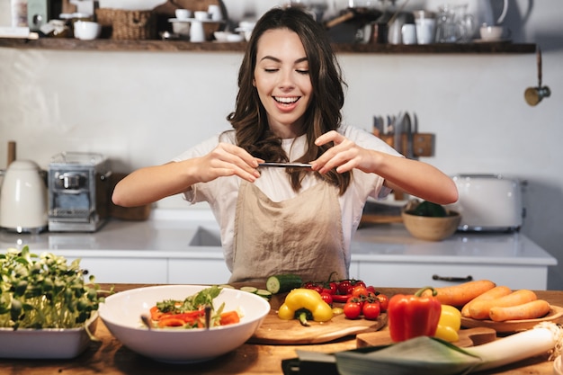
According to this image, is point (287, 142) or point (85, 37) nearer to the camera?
point (287, 142)

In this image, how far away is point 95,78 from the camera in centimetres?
391

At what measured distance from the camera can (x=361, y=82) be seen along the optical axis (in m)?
3.89

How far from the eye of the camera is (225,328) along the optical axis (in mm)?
1531

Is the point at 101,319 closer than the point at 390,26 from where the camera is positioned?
Yes

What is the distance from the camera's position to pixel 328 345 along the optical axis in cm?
175

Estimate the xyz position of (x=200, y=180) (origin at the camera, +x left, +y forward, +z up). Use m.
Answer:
(0.22, 2.12, 0.02)

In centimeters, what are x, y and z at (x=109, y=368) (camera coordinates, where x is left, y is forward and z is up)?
(35, 159, -37)

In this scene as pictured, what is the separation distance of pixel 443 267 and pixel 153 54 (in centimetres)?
179

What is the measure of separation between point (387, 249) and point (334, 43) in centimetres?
98

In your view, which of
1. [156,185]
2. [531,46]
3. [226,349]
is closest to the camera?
[226,349]

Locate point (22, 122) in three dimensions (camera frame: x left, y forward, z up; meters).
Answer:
(1.33, 3.95, 0.33)

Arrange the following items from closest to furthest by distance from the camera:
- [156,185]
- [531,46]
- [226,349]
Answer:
[226,349] → [156,185] → [531,46]

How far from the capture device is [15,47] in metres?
3.78

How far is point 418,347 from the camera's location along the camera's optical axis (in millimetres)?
1456

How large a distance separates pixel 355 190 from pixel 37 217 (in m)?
1.78

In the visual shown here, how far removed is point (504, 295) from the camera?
1.92m

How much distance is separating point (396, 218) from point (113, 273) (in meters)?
1.39

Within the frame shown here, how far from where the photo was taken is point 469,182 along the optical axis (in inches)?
142

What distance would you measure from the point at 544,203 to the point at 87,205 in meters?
2.26

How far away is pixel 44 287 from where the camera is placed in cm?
153

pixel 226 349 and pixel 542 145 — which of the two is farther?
pixel 542 145

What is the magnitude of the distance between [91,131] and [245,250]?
185cm
